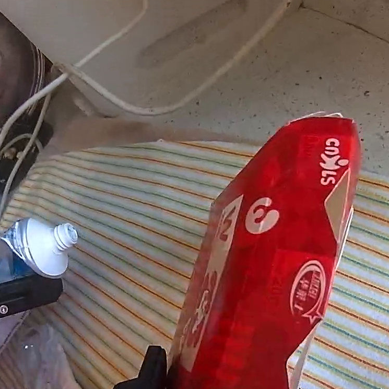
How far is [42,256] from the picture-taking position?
145 millimetres

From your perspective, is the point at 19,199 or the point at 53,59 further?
the point at 19,199

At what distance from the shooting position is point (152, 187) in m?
0.24

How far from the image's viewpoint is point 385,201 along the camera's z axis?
14.8cm

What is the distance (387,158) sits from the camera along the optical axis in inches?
7.30

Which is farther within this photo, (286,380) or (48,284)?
(48,284)

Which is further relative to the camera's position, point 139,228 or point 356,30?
point 356,30

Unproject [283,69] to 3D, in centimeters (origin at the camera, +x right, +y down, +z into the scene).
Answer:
(8.0, -12.1, 28.0)

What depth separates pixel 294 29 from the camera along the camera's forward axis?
31.2 centimetres

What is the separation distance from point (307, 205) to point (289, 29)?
1.030ft

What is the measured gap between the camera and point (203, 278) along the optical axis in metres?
0.10

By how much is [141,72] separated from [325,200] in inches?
12.44

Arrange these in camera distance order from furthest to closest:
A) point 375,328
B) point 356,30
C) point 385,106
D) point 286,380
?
point 356,30, point 385,106, point 375,328, point 286,380

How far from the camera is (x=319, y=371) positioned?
123 mm

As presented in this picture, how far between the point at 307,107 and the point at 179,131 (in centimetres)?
10.2

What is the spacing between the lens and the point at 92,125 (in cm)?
33.4

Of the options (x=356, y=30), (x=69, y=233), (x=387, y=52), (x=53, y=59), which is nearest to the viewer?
(x=69, y=233)

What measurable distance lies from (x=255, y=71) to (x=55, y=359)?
30.0 centimetres

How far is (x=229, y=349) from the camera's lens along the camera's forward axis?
0.233 ft

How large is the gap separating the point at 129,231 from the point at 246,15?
0.28 m

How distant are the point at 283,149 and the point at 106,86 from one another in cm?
29.6

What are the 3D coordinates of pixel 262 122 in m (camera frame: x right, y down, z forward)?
(0.053, -0.059, 0.252)

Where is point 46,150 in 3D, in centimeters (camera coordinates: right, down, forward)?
(-18.3, -6.3, 37.4)
